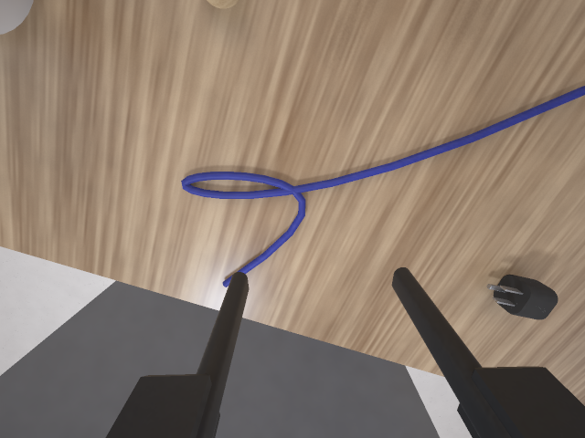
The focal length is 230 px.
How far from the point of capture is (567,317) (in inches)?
9.34

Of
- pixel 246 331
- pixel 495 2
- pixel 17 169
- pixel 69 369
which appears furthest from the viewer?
pixel 246 331

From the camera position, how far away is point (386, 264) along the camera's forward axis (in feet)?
0.71

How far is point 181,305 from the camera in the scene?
0.67m

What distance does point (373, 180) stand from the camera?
0.627 ft

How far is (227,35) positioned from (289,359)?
69.2cm

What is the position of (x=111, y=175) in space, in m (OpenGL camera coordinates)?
(-0.147, 0.035, -0.191)

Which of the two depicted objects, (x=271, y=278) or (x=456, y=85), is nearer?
(x=456, y=85)

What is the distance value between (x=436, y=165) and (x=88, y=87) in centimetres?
26.8

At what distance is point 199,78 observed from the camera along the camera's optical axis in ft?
0.55

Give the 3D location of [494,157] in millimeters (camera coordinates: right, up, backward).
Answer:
(158, 49, -185)

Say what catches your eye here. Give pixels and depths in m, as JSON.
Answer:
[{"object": "plug", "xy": [524, 297], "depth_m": 0.199}]

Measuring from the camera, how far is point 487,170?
0.19 meters

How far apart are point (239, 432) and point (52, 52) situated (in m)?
0.60

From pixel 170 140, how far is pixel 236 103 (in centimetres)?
5.9

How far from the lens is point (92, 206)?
0.20 m

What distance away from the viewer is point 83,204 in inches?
7.85

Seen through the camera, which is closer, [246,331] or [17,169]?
[17,169]
